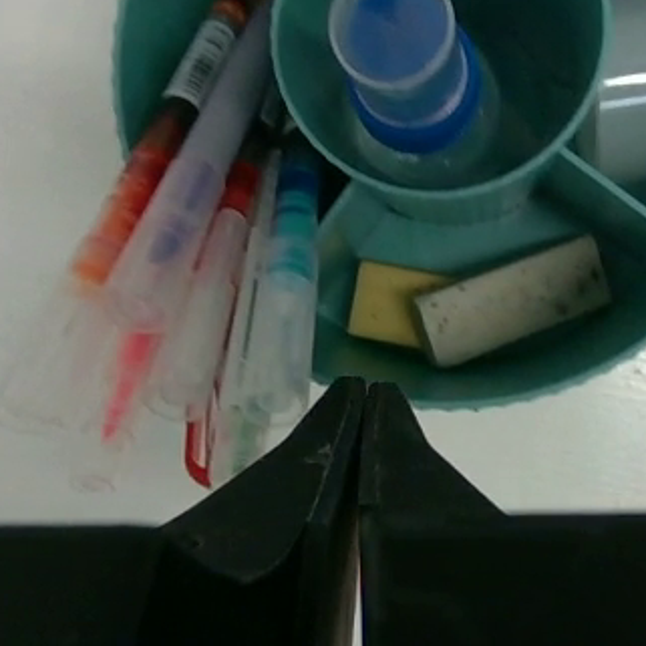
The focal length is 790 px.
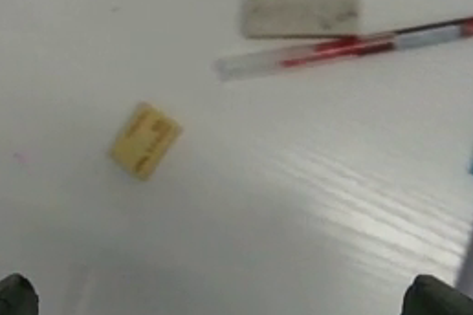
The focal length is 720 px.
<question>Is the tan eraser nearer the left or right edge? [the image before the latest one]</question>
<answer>right</answer>
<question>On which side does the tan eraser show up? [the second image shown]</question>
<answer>left</answer>
